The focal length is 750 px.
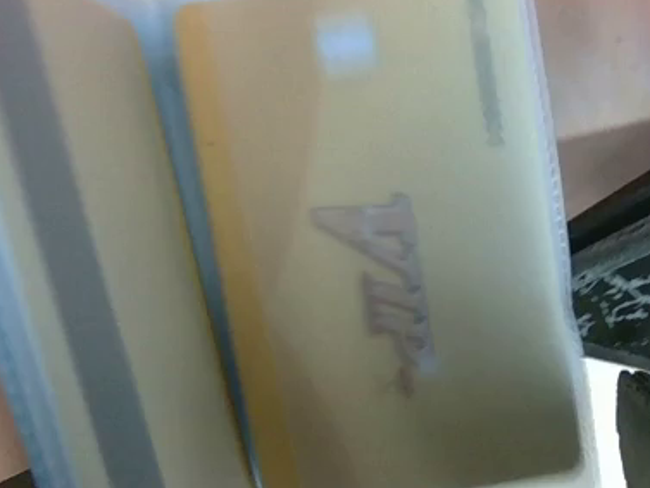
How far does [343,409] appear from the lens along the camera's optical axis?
5.08 inches

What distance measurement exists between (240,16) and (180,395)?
0.061 meters

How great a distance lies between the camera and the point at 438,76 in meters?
0.122

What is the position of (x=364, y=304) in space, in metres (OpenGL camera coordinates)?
(0.007, -0.011, -0.130)

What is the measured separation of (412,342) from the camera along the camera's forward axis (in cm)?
12.8

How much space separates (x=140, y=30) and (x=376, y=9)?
0.127 ft

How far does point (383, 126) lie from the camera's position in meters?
0.125

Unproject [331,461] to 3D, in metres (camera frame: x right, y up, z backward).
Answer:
(0.001, -0.038, -0.128)

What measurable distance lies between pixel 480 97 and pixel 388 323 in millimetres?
41

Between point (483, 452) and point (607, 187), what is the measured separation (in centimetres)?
10.5

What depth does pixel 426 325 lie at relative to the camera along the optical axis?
127 mm

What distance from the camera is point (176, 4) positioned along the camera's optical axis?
0.127 m

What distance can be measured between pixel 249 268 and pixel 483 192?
0.137 ft

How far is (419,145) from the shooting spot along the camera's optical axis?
0.125 metres

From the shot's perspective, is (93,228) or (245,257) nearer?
(93,228)

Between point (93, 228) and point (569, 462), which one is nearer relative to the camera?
point (93, 228)

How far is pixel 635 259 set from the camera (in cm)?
12.8

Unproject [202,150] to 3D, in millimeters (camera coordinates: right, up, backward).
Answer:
(-19, 15, -127)

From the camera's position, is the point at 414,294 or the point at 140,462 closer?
the point at 140,462

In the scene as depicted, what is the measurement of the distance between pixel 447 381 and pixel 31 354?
7.0cm

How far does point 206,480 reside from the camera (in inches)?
4.71
